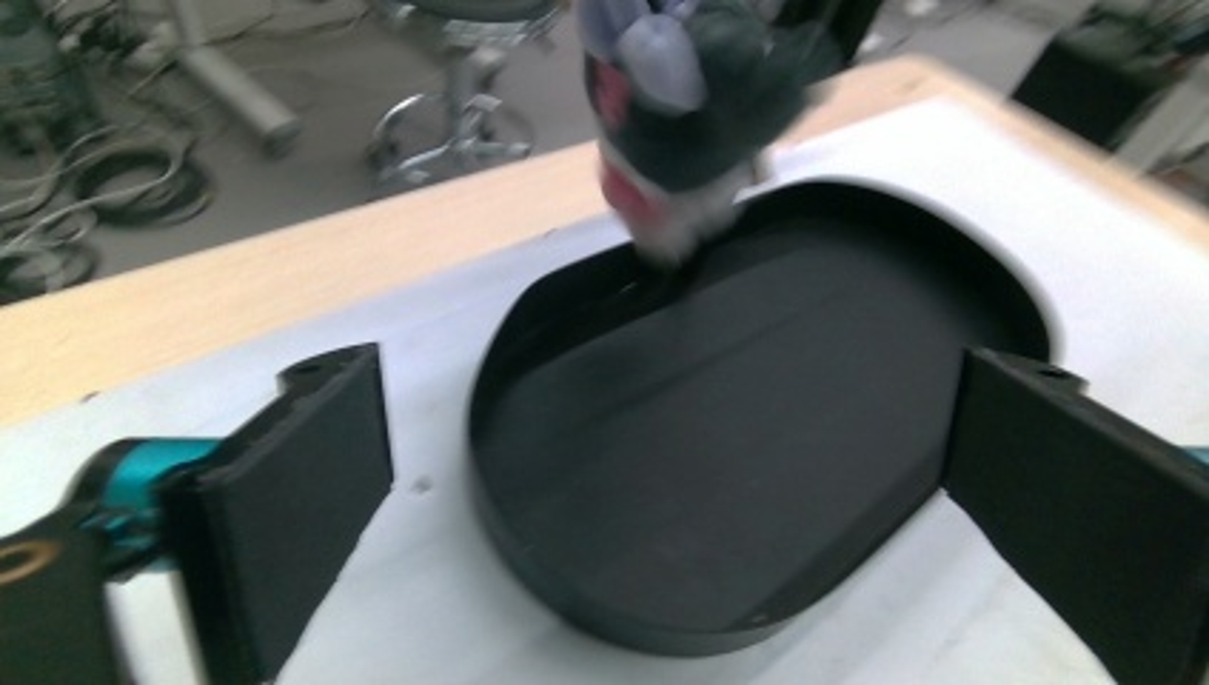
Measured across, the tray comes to 15.8 centimeters.
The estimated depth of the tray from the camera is 23.1 centimeters.
